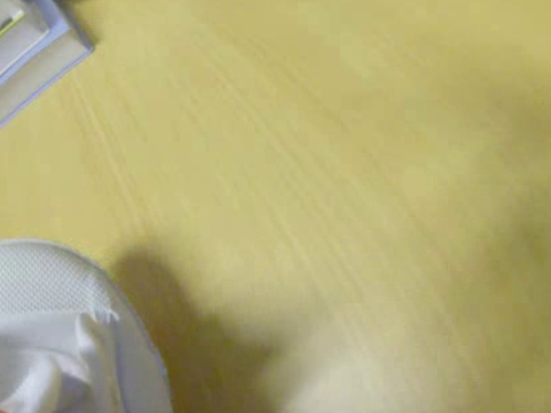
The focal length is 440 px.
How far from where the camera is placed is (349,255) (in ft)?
0.617

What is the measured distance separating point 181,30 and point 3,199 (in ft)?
0.631

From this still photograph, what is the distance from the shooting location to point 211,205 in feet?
0.721

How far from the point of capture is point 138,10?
0.326 metres

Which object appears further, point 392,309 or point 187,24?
point 187,24

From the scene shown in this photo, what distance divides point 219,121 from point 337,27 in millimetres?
104

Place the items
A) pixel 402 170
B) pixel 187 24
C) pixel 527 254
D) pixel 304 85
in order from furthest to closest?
pixel 187 24 > pixel 304 85 > pixel 402 170 > pixel 527 254

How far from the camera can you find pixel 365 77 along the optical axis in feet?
0.748

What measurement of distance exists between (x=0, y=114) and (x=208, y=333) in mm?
283

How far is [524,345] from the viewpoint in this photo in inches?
5.95

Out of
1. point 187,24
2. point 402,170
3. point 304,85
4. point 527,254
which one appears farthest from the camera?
point 187,24

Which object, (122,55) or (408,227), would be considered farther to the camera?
(122,55)

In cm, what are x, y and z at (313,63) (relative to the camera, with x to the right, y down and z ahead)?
(2.6, -9.5, 24.3)

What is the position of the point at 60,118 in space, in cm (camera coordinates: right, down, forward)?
(-14.9, -8.1, 29.1)

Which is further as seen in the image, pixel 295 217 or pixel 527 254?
pixel 295 217

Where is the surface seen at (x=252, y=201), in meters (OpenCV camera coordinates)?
(-0.011, -0.003, 0.213)

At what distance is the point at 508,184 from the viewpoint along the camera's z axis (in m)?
0.182

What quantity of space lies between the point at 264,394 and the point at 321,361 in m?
0.029

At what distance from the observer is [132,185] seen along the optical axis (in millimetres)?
242

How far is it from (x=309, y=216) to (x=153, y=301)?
3.50 inches

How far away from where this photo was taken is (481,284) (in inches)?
6.58

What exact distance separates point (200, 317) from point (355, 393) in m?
0.081

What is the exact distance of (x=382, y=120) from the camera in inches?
8.41
